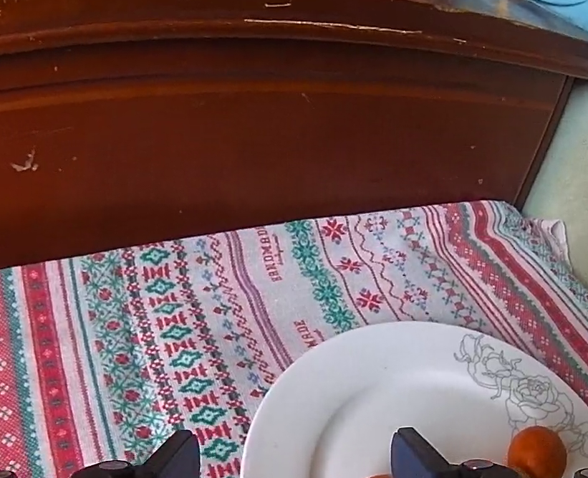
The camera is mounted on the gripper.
Input: camera to the wooden cabinet at (223, 103) distance pls
Roughly is fine.
Output: 11 inches from the camera.
Input: The point at (220, 139) to the wooden cabinet at (223, 103), how far? Roughly is fine.
Output: Looks like 1 inch.
Input: how much further back is the point at (266, 201) compared to the point at (422, 335)
Roughly is fine.
Output: I'd say 2 inches.
Input: How far is the point at (422, 335) away from the point at (92, 22)? Roughly is fine.
Output: Close to 9 inches.
Input: checking depth order, the point at (455, 51) or the point at (92, 22) nearer the camera?
Output: It's the point at (92, 22).
Input: Work out how far the point at (54, 239) is from the camera's viewpoint. Roughly is fine.
Output: Close to 12 inches.
